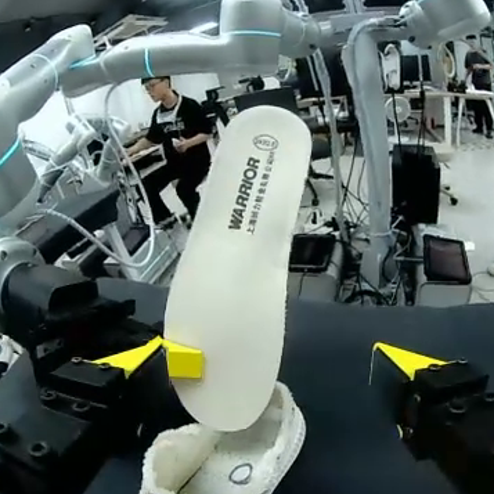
If the photo is cropped starting at the upper edge, would the insole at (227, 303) be removed before the shoe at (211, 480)?
Yes.
Scanning this photo from bottom to top, which do you reach first, the shoe or the insole?
The shoe.
